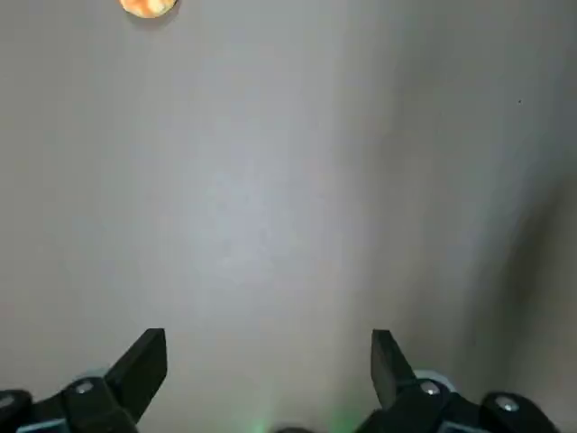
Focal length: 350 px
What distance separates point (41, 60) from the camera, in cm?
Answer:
About 53.9 cm.
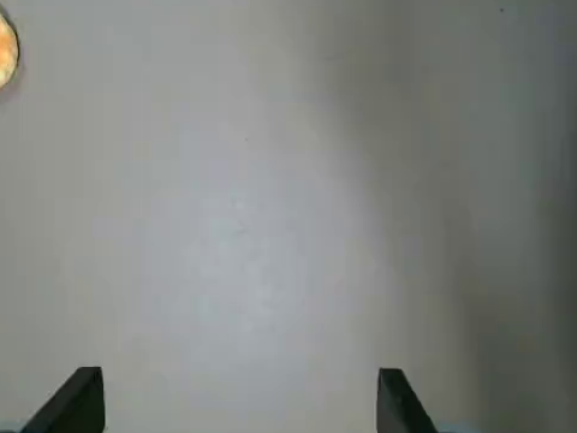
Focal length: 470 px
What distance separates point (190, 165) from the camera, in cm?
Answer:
About 53.6 cm.
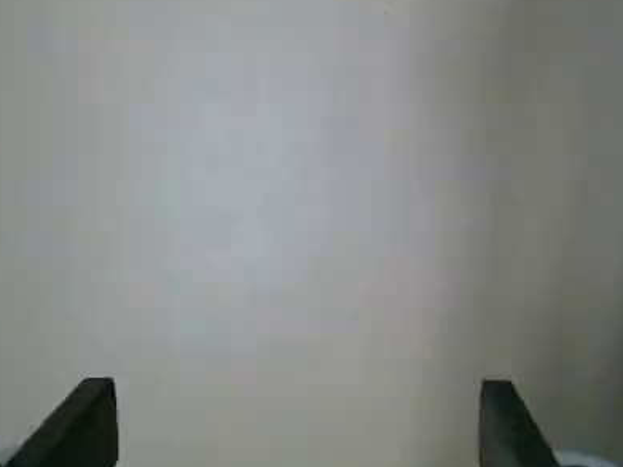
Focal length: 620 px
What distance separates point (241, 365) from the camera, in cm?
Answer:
About 64.8 cm.
